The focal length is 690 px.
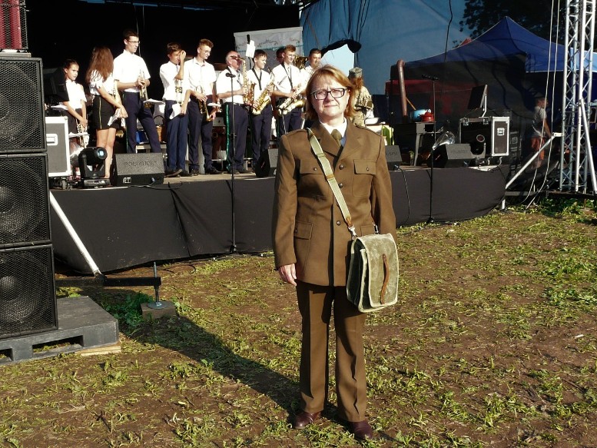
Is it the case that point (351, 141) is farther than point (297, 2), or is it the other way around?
point (297, 2)

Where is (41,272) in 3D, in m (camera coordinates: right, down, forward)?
(-1.71, 0.32, 4.59)

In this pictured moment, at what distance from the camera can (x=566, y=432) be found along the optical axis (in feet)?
11.9

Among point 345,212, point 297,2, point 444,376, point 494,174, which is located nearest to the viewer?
point 345,212

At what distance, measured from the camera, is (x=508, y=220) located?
10518 mm

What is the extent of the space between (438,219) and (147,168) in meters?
4.58

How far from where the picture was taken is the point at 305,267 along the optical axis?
342 centimetres

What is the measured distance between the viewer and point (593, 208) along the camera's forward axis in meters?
10.8

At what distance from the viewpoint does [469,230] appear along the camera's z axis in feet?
32.1

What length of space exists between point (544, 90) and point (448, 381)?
9.24 m

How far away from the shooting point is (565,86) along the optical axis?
1081cm

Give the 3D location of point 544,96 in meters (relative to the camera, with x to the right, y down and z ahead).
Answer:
(4.35, -2.26, 12.22)

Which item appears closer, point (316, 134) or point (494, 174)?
point (316, 134)

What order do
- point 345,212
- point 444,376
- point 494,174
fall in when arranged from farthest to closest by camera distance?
point 494,174
point 444,376
point 345,212

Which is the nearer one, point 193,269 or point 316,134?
point 316,134

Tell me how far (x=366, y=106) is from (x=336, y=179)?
716cm

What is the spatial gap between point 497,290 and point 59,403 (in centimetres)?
421

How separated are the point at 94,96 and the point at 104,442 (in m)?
6.11

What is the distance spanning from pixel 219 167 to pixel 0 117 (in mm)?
7597

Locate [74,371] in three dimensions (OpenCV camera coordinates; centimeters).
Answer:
(-147, 97, 454)

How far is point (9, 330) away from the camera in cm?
453

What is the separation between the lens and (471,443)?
352cm

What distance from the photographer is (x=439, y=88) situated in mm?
14214
